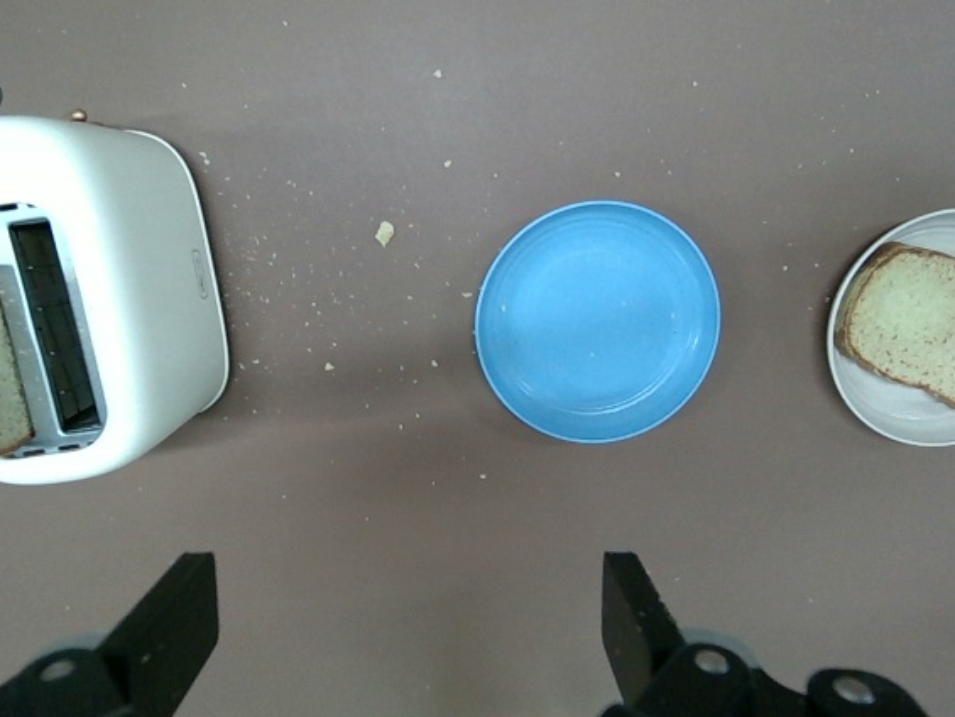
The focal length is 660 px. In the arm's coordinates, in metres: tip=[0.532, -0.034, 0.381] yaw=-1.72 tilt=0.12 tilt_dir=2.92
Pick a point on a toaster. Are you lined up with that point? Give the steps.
Toaster: pixel (81, 213)
Going straight down, the gripper lands at: (444, 298)
Offset right in the picture: about -0.204 m
Offset up in the picture: about 0.081 m
Picture right, in the arm's axes = (cos(yaw), sin(yaw)) = (cos(-1.72), sin(-1.72)) = (-0.149, -0.989)
Picture up, in the arm's axes = (-sin(yaw), cos(yaw)) = (0.989, -0.149)
Move = offset right * picture right + offset up * picture up = -0.204 * (-0.149, -0.989) + 0.081 * (0.989, -0.149) = (0.111, 0.190) m
Target = tip + move = (0.532, -0.034) + (0.111, 0.190) = (0.643, 0.156) m
Distance to move = sqrt(0.111^2 + 0.190^2) = 0.220 m
Lined up (within 0.02 m)? 0.220 >= 0.02, so no
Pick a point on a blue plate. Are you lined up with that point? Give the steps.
Blue plate: pixel (595, 318)
Going straight down, the gripper lands at: (444, 298)
Offset right in the picture: about 0.125 m
Offset up in the picture: about -0.019 m
Picture right, in the arm's axes = (cos(yaw), sin(yaw)) = (cos(-1.72), sin(-1.72)) = (-0.149, -0.989)
Picture up, in the arm's axes = (-sin(yaw), cos(yaw)) = (0.989, -0.149)
Move = offset right * picture right + offset up * picture up = 0.125 * (-0.149, -0.989) + (-0.019) * (0.989, -0.149) = (-0.037, -0.121) m
Target = tip + move = (0.532, -0.034) + (-0.037, -0.121) = (0.495, -0.155) m
Distance to move = sqrt((-0.037)^2 + (-0.121)^2) = 0.127 m
Lined up (within 0.02 m)? 0.127 >= 0.02, so no
